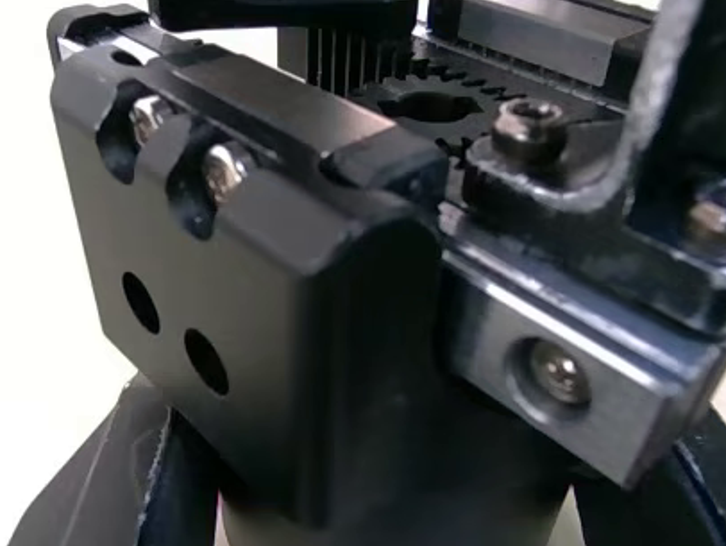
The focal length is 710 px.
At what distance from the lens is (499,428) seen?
0.061 m

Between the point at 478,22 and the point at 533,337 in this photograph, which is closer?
the point at 533,337

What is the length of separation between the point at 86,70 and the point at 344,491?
0.137 ft

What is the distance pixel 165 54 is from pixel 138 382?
34mm

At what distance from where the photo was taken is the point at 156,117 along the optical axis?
0.188ft

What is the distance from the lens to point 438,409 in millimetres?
57

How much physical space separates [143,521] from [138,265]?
0.022 metres

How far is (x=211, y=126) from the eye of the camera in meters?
0.055

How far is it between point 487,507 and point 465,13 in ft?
0.164

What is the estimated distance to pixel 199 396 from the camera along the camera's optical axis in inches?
2.36

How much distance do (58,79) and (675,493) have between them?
6.8 centimetres

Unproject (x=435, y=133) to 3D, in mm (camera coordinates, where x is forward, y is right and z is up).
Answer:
(65, 6, 13)

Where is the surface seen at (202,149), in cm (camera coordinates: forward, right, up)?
(5.5, -1.2, 1.0)

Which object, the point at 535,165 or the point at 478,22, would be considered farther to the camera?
the point at 478,22

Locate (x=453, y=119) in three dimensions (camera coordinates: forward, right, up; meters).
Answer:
(0.071, 0.009, 0.015)

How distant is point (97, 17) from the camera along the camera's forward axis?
68 millimetres

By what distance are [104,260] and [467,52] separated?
0.139 feet

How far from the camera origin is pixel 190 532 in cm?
6.9

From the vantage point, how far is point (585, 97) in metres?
0.069

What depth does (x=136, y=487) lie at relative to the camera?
0.202 ft
